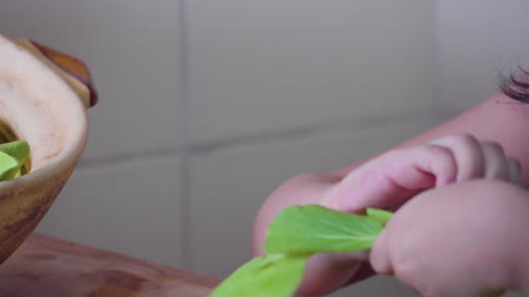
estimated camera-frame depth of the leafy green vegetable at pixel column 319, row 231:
0.737 metres
